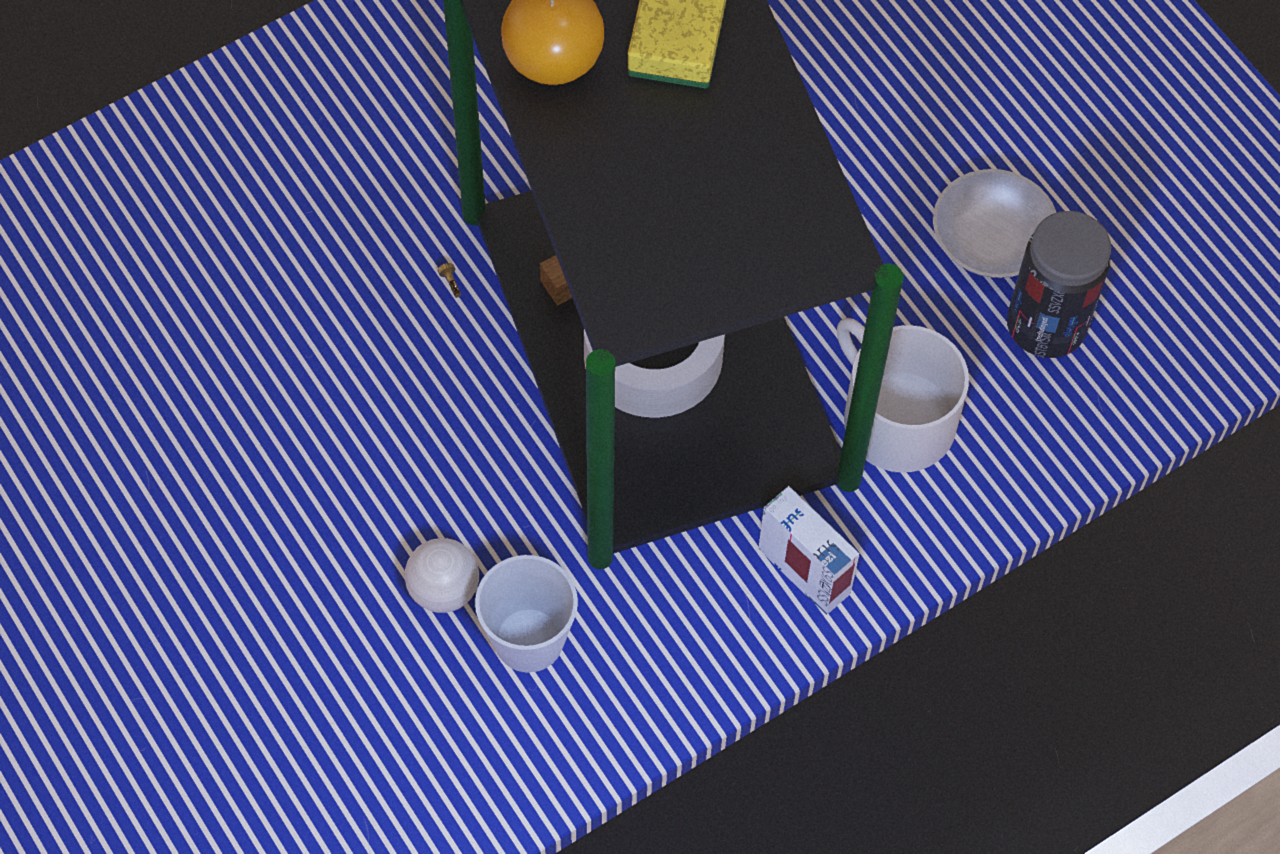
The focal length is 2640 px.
* **depth to the bowl seen at x=989, y=220:** 2.19 m
* **Euclidean the ball seen at x=442, y=575–the surface at x=155, y=559:** 0.24 m
* **the ball seen at x=442, y=575 camera depth:** 1.99 m
* **d(the box seen at x=808, y=550, the jar seen at x=1059, y=284):** 0.29 m
* **the surface at x=803, y=180 distance from viewpoint:** 1.83 m
* **camera-to-box seen at x=808, y=550 distance:** 1.98 m
